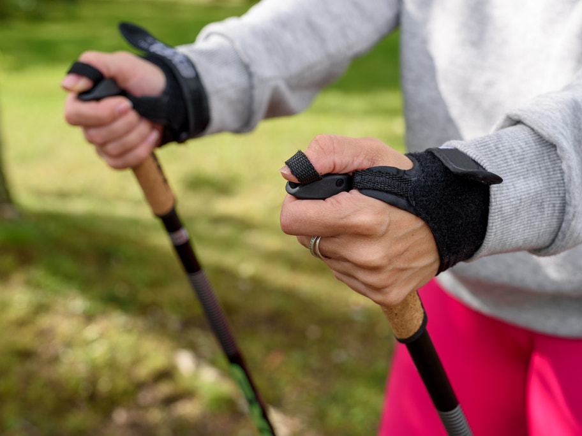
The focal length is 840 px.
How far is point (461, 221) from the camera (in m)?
0.476
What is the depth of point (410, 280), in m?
0.476
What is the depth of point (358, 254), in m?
0.454
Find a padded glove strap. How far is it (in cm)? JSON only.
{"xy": [417, 195], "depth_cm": 46.5}
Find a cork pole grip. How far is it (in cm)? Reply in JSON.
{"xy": [155, 186], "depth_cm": 69.4}
